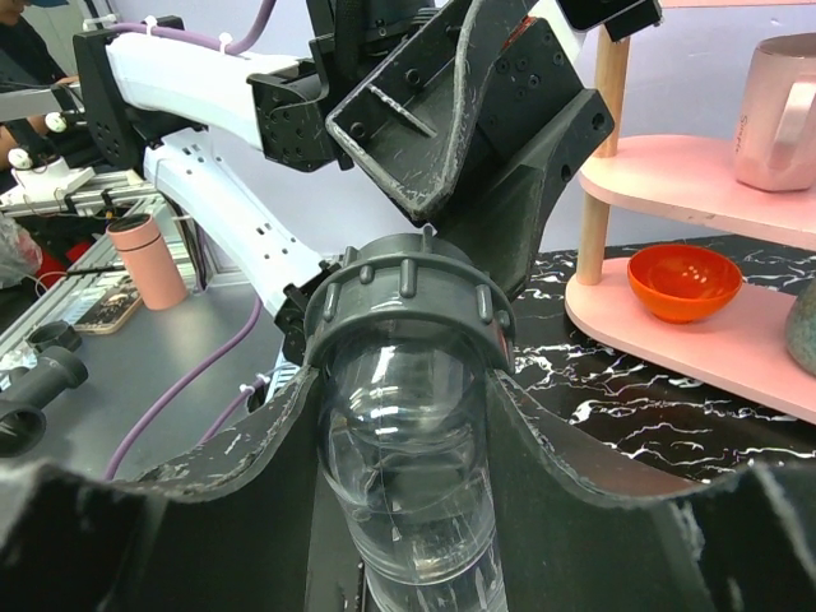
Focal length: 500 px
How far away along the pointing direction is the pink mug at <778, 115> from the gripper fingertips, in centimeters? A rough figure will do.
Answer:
28
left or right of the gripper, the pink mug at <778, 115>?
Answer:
right
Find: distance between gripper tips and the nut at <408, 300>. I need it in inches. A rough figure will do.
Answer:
1
